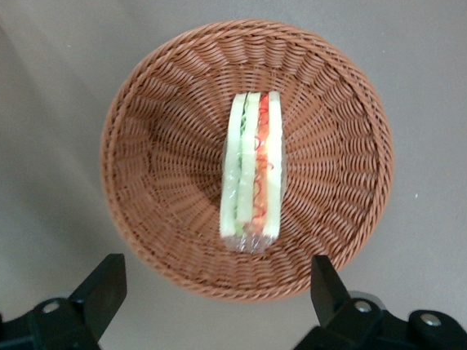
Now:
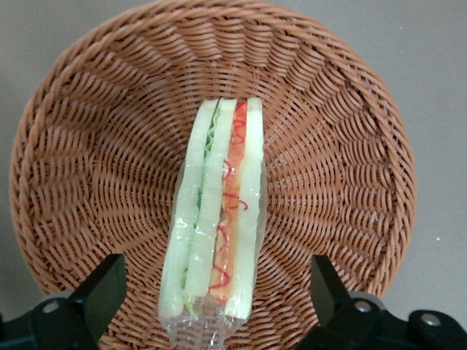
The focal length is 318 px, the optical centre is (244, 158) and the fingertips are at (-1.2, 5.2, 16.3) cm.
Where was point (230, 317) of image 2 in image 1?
[267, 236]
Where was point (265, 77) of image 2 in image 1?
[280, 75]
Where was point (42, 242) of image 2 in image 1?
[122, 202]
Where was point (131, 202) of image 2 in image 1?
[181, 173]
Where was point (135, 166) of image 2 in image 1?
[184, 145]
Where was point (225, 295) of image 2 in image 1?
[263, 221]
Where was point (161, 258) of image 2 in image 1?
[204, 214]
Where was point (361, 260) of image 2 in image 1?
[355, 210]
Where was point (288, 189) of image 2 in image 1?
[300, 159]
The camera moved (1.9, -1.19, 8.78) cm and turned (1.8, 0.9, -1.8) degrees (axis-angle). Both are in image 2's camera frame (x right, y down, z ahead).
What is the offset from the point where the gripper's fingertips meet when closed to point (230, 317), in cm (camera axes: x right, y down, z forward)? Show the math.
In image 1: (267, 236)
Lens distortion: small
Without the rotation = (267, 236) rotated by (-1.8, -0.9, 1.8) degrees = (260, 247)
Parallax in y = 247 - 317 = -70 px
Pixels from centre = 247 - 158 = 89 px
Depth = (focal length * move down - pixels from centre * move ahead) / parallax = (318 * (-1.19) - 89 * 8.78) / (-70) = (-378.42 - 781.42) / (-70) = -1159.84 / (-70) = 16.6 cm
Right of the camera = (x - centre x) * depth / focal length = (230 - 244) * 16.6 / 318 = -0.7 cm
Down from the camera = (y - centre y) * depth / focal length = (317 - 158) * 16.6 / 318 = 8.3 cm
Offset = (right, down, depth) - fingertips = (-0.7, 8.3, 16.6) - (-1.2, 5.2, 16.3) = (0.5, 3.1, 0.3) cm
Between the fingers? no
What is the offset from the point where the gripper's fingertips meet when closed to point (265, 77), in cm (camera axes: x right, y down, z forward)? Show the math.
In image 1: (280, 75)
Lens distortion: small
Without the rotation = (280, 75) rotated by (-1.8, -0.9, 1.8) degrees = (277, 87)
Parallax in x = 277 - 265 = 12 px
Pixels from centre = 277 - 244 = 33 px
Depth = (focal length * move right - pixels from centre * move ahead) / parallax = (318 * 1.9 - 33 * 8.78) / 12 = (604.2 - 289.74) / 12 = 314.46 / 12 = 26.2 cm
Right of the camera = (x - centre x) * depth / focal length = (265 - 244) * 26.2 / 318 = 1.7 cm
Down from the camera = (y - centre y) * depth / focal length = (77 - 158) * 26.2 / 318 = -6.7 cm
Offset = (right, down, depth) - fingertips = (1.7, -6.7, 26.2) - (-1.2, 5.2, 16.3) = (2.9, -11.9, 9.9) cm
Between the fingers? no
